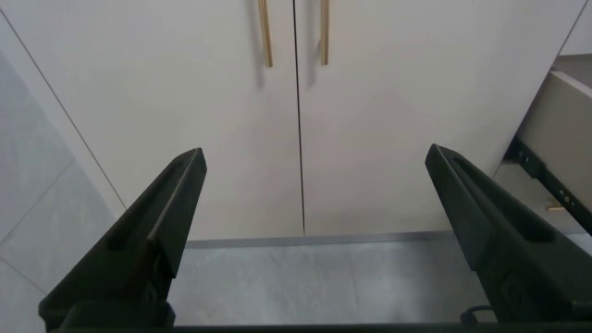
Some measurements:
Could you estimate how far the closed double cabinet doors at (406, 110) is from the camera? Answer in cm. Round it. 51 cm
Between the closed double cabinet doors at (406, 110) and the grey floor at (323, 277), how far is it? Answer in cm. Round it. 47 cm
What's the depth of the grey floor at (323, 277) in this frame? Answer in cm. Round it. 77 cm
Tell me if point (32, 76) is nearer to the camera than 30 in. yes
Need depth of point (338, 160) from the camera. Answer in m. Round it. 0.58 m
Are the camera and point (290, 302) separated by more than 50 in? no
